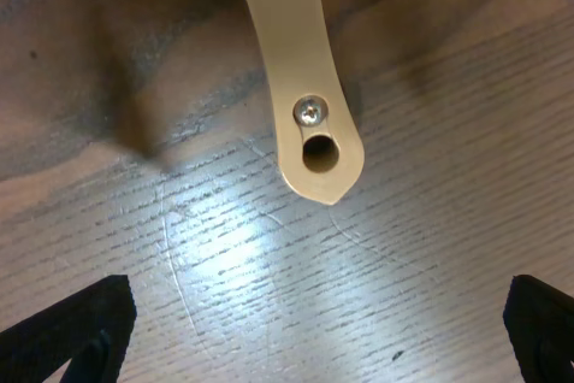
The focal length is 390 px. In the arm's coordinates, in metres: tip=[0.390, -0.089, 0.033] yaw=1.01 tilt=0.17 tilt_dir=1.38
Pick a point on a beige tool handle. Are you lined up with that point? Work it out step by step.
Beige tool handle: at (321, 155)
Spot straight below the gripper: (296, 220)
Error right in the picture ≈ 0.007 m
Error up in the picture ≈ 0.028 m
Picture right, in the arm's axes = (cos(yaw), sin(yaw)) = (cos(1.01), sin(1.01)) = (0.532, 0.847)
Picture up, in the arm's axes = (-sin(yaw), cos(yaw)) = (-0.847, 0.532)
Move = error right × picture right + error up × picture up = 0.007 × (0.532, 0.847) + 0.028 × (-0.847, 0.532) = (-0.020, 0.021) m
Target = tip + move = (0.390, -0.089) + (-0.020, 0.021) = (0.370, -0.068) m
Length of the move = √((-0.020)² + 0.021²) = 0.029 m
Lined up (within 0.02 m)? 0.029 ≥ 0.02, so no
